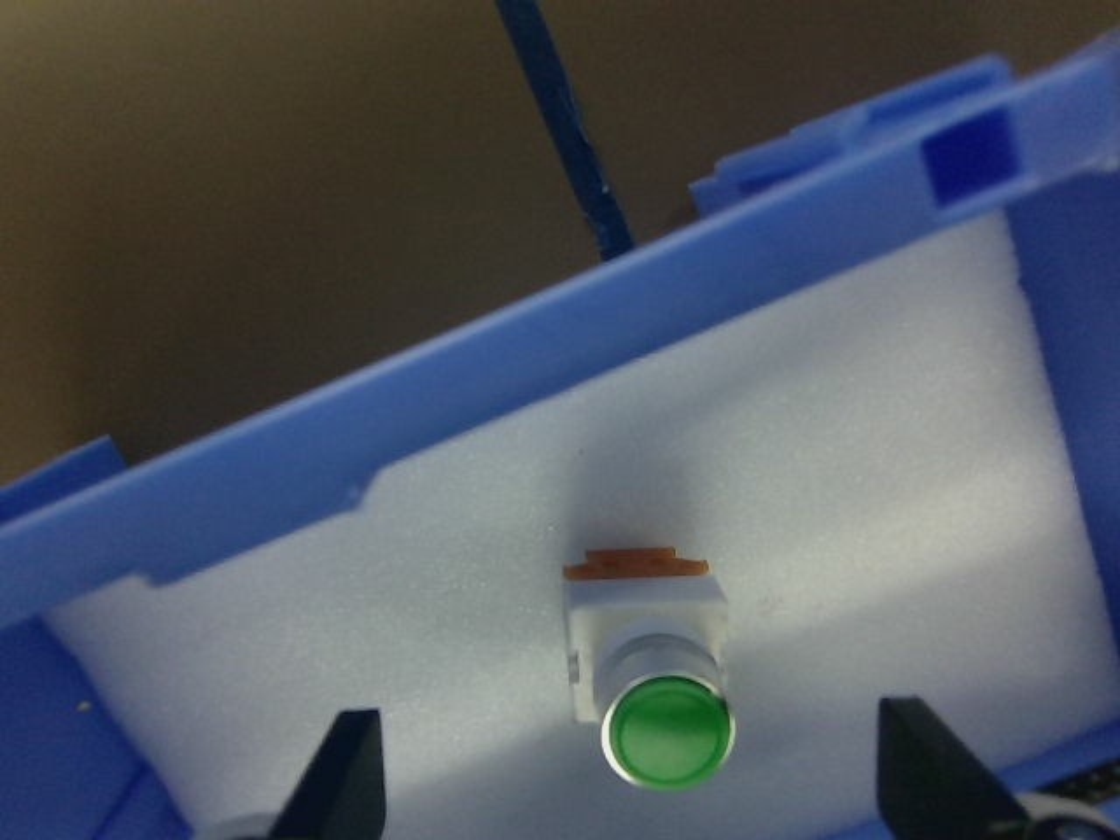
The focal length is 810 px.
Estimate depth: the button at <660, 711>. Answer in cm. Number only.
17
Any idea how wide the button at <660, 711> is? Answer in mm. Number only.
27
